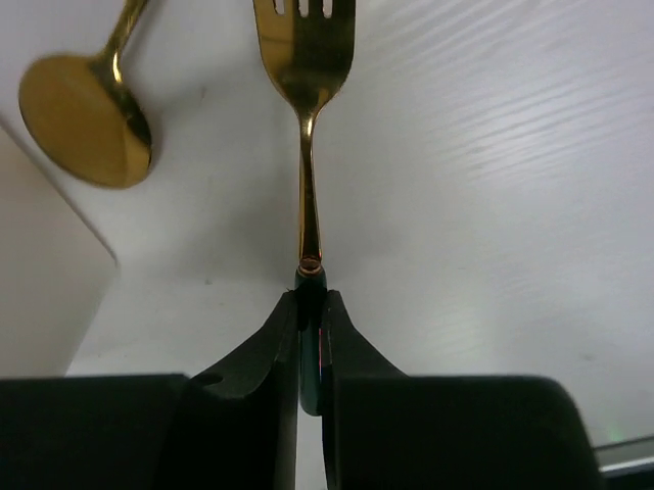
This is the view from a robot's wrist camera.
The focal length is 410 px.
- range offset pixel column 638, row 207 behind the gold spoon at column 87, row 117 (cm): 2.5
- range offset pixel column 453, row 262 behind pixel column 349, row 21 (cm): 5.3
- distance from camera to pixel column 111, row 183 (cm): 13.4
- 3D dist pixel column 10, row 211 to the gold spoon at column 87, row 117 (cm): 3.7
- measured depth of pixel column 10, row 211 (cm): 12.3
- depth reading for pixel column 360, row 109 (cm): 12.9
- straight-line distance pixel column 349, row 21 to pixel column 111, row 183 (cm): 9.1
